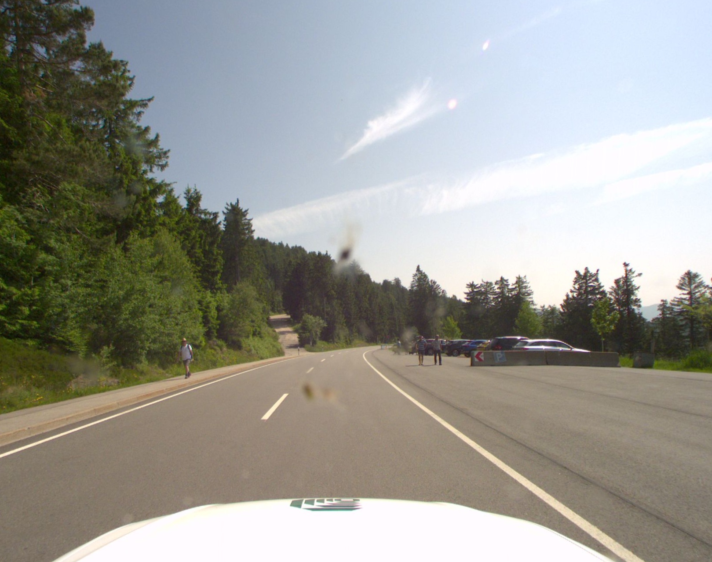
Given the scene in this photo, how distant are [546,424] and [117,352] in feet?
55.8

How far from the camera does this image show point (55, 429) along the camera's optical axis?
23.1ft

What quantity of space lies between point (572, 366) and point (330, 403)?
54.3ft

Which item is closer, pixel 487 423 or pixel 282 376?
pixel 487 423

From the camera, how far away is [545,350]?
79.0 feet

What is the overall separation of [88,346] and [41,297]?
9.86 feet

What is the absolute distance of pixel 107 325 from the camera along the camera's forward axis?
20978 millimetres

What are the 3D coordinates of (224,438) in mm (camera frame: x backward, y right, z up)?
(-6364, -2104, -2465)

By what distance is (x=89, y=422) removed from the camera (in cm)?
790

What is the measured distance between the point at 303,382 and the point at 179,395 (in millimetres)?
4747

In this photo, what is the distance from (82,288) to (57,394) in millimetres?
5801

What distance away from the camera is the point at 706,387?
12553mm

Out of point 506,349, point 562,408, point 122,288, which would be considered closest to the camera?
point 562,408

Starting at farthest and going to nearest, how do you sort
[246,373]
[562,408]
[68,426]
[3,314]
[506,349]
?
[506,349] → [246,373] → [3,314] → [562,408] → [68,426]

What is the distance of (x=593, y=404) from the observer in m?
9.75

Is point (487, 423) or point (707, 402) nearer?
point (487, 423)

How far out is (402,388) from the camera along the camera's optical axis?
1318 centimetres

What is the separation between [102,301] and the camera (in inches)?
783

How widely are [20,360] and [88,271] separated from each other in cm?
815

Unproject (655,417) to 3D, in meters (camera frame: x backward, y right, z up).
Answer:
(-8.13, 5.47, -2.51)

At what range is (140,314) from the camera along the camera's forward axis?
18450mm

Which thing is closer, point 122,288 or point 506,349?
point 122,288

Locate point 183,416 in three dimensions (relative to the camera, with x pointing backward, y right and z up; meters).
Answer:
(-8.38, -3.66, -2.79)
